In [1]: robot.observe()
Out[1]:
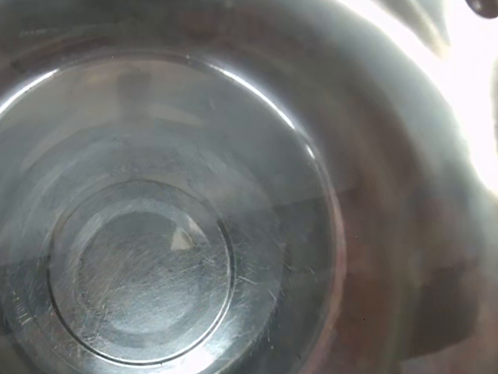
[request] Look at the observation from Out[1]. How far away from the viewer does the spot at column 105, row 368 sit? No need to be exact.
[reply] Around 218 millimeters.
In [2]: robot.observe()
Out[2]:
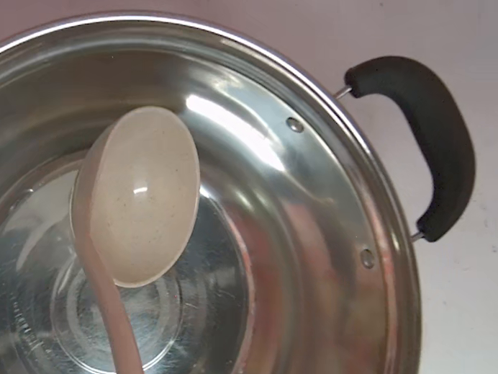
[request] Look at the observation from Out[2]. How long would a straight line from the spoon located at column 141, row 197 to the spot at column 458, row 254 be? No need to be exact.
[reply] Around 267 millimeters.
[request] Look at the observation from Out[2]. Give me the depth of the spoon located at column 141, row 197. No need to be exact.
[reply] Around 263 millimeters.
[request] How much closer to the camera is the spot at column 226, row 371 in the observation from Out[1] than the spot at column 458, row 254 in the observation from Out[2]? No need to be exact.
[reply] 182 millimeters.
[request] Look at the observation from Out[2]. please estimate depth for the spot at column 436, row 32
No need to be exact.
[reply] Around 414 millimeters.
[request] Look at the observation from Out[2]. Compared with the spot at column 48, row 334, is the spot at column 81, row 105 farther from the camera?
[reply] Nope.
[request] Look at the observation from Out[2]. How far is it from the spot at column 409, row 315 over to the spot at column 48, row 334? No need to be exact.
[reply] Around 208 millimeters.
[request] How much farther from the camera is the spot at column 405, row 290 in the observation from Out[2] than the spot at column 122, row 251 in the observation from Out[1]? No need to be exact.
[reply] 37 millimeters.
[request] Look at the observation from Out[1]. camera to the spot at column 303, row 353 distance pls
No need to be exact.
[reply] Around 230 millimeters.
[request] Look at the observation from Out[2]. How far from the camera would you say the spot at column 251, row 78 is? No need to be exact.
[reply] Around 228 millimeters.
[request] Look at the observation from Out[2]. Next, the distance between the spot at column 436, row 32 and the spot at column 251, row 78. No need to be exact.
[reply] Around 236 millimeters.
